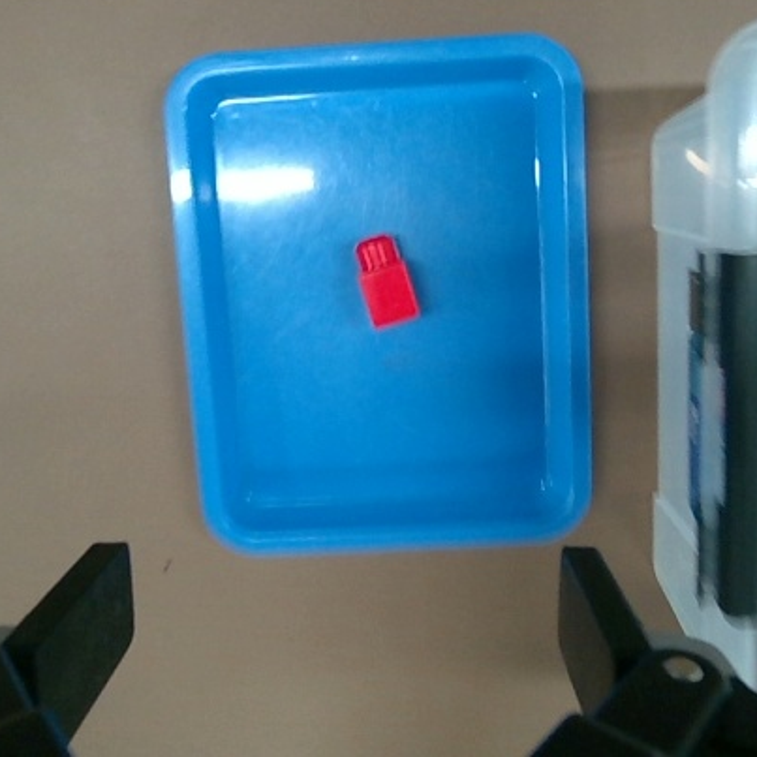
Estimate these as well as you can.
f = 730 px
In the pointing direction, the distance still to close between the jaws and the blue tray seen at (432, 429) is thirty-five centimetres.
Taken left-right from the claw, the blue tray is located four centimetres to the right.
